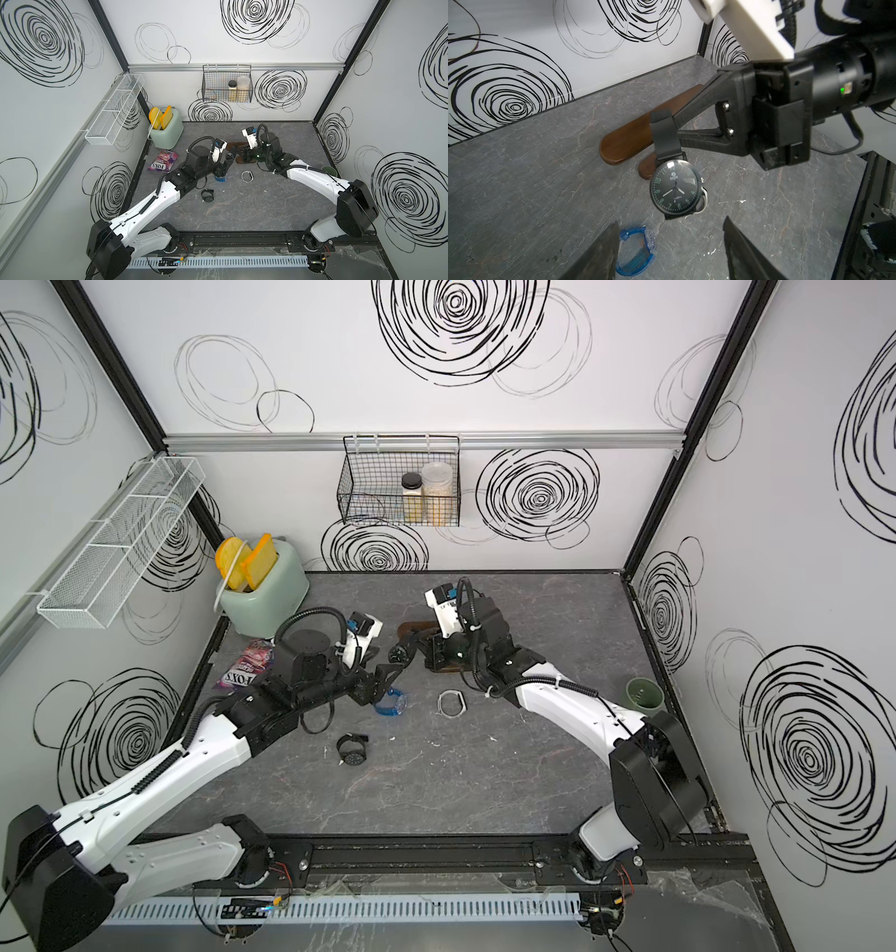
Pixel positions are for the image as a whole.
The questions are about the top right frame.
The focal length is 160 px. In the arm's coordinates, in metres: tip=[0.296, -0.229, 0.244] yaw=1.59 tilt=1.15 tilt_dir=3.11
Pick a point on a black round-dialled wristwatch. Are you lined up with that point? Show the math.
Black round-dialled wristwatch: at (674, 189)
Going straight down, the gripper lands at: (655, 261)
Offset right in the image: about 0.003 m
Offset up in the image: about 0.025 m
Image right, in the arm's axes = (cos(yaw), sin(yaw)) = (cos(1.59), sin(1.59)) = (-0.019, 1.000)
Image up, in the arm's axes = (-sin(yaw), cos(yaw)) = (-1.000, -0.019)
Move = offset right * image right + offset up * image up = 0.003 * (-0.019, 1.000) + 0.025 * (-1.000, -0.019) = (-0.025, 0.003) m
New position = tip + move = (0.296, -0.229) + (-0.025, 0.003) = (0.271, -0.226) m
Length of the move = sqrt((-0.025)^2 + 0.003^2) = 0.025 m
Lined up (within 0.02 m)? 0.025 >= 0.02, so no
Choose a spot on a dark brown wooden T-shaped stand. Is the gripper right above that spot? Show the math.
Dark brown wooden T-shaped stand: at (627, 143)
Going straight down, the gripper lands at: (655, 261)
Offset right in the image: about -0.056 m
Offset up in the image: about 0.127 m
Image right, in the arm's axes = (cos(yaw), sin(yaw)) = (cos(1.59), sin(1.59)) = (-0.019, 1.000)
Image up, in the arm's axes = (-sin(yaw), cos(yaw)) = (-1.000, -0.019)
Move = offset right * image right + offset up * image up = -0.056 * (-0.019, 1.000) + 0.127 * (-1.000, -0.019) = (-0.126, -0.058) m
New position = tip + move = (0.296, -0.229) + (-0.126, -0.058) = (0.170, -0.287) m
Length of the move = sqrt((-0.126)^2 + (-0.058)^2) = 0.139 m
Lined up (within 0.02 m)? 0.139 >= 0.02, so no
